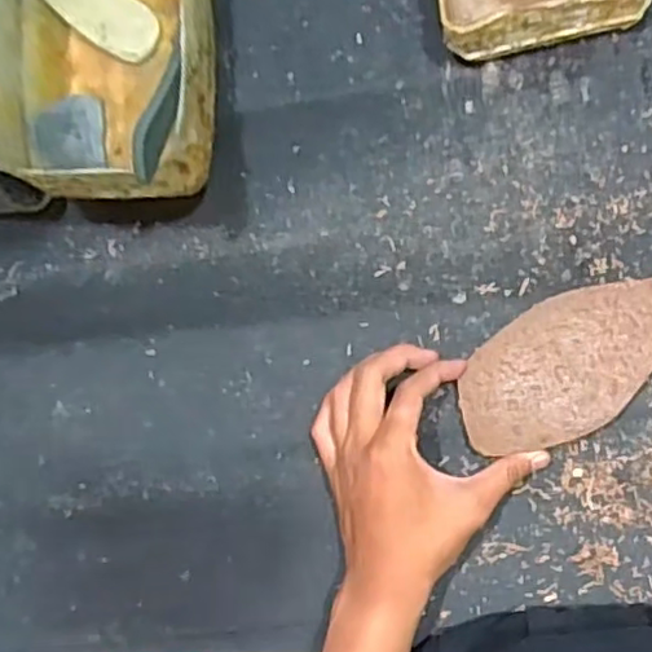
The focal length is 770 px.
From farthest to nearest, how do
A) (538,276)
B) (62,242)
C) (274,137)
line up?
(62,242)
(274,137)
(538,276)

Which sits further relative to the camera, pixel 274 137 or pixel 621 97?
pixel 274 137

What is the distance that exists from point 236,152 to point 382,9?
0.433ft

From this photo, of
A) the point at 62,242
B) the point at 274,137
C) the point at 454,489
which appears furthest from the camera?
the point at 62,242

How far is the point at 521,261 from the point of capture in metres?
0.506

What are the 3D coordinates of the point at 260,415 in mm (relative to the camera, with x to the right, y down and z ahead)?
(-40, 62, 527)

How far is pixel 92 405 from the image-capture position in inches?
22.31

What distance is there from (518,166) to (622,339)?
14.2 cm

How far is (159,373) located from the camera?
0.553 meters

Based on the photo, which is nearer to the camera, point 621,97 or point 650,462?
point 650,462

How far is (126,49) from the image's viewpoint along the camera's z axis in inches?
22.77

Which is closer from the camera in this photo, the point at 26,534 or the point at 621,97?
the point at 621,97

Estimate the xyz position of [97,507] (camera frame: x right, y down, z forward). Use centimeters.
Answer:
(-15.1, 12.8, 55.7)

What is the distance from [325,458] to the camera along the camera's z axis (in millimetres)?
489

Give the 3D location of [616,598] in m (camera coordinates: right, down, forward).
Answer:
(0.179, 0.168, 0.438)

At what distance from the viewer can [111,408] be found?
560mm

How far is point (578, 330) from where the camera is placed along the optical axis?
0.460 metres

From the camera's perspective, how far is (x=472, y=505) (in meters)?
0.440

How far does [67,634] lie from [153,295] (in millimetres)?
240

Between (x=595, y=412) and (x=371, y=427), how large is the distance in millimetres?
136

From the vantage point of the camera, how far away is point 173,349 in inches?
21.83

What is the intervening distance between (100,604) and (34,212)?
27.1 centimetres

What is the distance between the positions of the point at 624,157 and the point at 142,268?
0.342 meters
